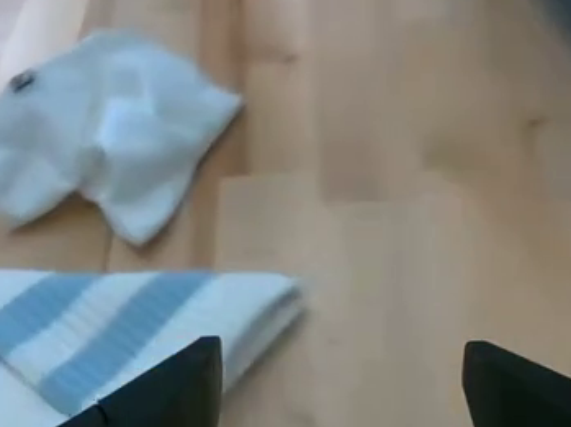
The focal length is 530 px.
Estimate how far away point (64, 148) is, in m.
0.22
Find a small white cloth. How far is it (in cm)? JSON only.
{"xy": [103, 125], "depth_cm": 21.4}
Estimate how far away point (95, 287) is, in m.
0.19
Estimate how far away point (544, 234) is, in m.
0.21
